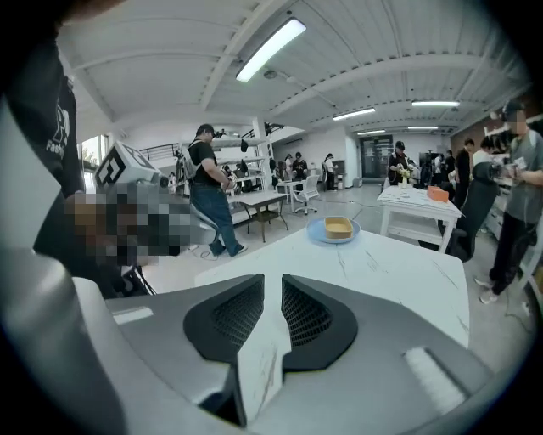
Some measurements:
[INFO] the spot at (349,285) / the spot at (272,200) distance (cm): 167
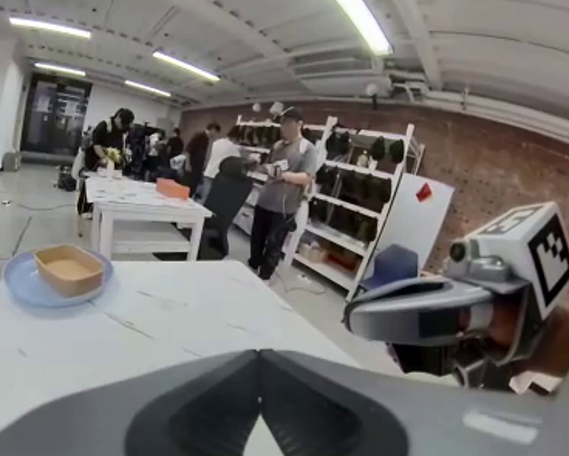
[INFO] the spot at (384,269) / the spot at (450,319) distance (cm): 231
